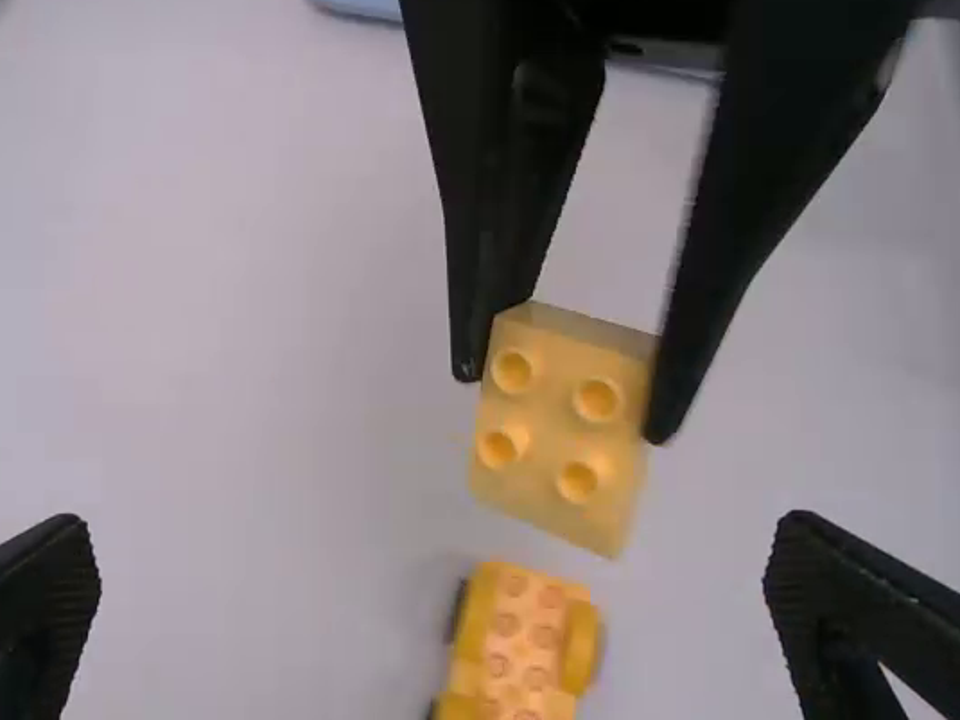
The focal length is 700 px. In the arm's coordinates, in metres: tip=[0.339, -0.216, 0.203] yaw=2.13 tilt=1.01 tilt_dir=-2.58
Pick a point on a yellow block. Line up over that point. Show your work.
Yellow block: at (564, 424)
Spot straight below the gripper: (439, 672)
Gap right in the image ≈ 0.022 m
Gap up in the image ≈ 0.026 m
Image right, in the arm's axes = (cos(yaw), sin(yaw)) = (cos(2.13), sin(2.13)) = (-0.531, 0.848)
Image up, in the arm's axes = (-sin(yaw), cos(yaw)) = (-0.848, -0.531)
Move = gap right · image right + gap up · image up = 0.022 · (-0.531, 0.848) + 0.026 · (-0.848, -0.531) = (-0.034, 0.005) m
Goal = tip + move = (0.339, -0.216) + (-0.034, 0.005) = (0.305, -0.211) m
Length of the move = √((-0.034)² + 0.005²) = 0.034 m
Lined up to begin with (within 0.02 m)? 0.034 ≥ 0.02, so no
